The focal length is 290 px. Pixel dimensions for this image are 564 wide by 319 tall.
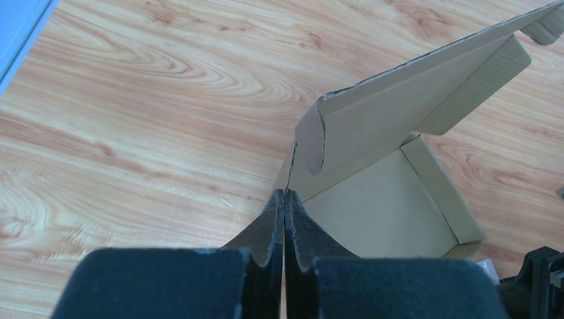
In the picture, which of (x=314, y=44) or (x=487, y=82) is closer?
(x=487, y=82)

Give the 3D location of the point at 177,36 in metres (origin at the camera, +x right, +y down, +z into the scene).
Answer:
(-0.126, -0.144, 0.328)

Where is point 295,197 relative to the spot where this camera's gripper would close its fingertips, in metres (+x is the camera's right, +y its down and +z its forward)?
(0.005, -0.001, -0.016)

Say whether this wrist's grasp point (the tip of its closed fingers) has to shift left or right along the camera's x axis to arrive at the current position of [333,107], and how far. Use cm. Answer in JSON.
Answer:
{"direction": "right", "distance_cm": 2.2}

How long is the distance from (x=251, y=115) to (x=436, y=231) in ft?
0.795

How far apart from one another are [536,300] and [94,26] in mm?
489

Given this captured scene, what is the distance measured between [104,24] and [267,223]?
1.123ft

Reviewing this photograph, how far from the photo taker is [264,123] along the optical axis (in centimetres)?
32.1

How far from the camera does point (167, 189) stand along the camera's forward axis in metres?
0.286

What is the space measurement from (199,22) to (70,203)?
238mm

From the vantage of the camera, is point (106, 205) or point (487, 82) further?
point (106, 205)

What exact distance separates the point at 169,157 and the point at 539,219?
1.454 feet

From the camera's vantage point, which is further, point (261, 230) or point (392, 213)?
point (392, 213)

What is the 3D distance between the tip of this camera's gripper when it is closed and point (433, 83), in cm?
12.2

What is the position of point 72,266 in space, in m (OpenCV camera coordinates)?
(-0.193, 0.094, 0.255)

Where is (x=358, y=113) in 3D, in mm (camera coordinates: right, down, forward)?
(38, -26, 152)

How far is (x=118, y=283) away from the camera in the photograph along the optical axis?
3.1cm

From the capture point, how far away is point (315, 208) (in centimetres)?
29.4

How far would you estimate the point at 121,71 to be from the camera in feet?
1.008

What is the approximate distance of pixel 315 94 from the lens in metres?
0.341

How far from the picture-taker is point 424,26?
15.60 inches

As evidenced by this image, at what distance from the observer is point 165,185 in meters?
0.286

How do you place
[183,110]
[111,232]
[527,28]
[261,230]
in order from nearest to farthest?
[261,230], [527,28], [111,232], [183,110]

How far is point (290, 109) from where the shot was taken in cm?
33.0

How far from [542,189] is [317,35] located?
1.140ft

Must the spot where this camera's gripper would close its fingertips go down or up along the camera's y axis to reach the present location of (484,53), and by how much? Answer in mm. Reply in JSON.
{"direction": "up", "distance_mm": 91}

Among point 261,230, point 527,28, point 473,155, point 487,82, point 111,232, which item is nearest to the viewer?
point 261,230
